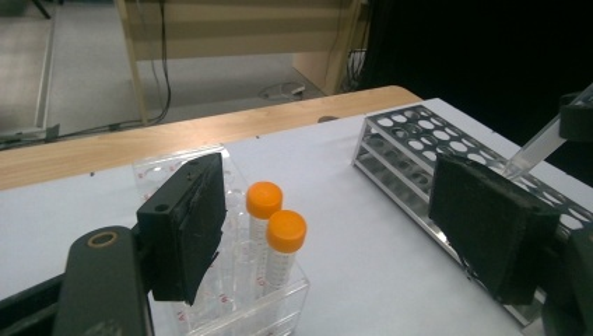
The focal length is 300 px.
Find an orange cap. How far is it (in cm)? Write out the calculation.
Position in the image: (287, 226)
Opposite edges: (286, 210), (286, 252)
Apparent size = 252 - 210 = 42 px
Real size: about 2.2 cm
Depth = focal length * real size / apparent size = 300 * 2.2 / 42 = 15.7 cm
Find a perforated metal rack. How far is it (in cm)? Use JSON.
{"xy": [406, 135], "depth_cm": 34.2}
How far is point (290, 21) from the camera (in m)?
1.541
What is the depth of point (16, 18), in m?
2.415
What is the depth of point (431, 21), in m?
1.221
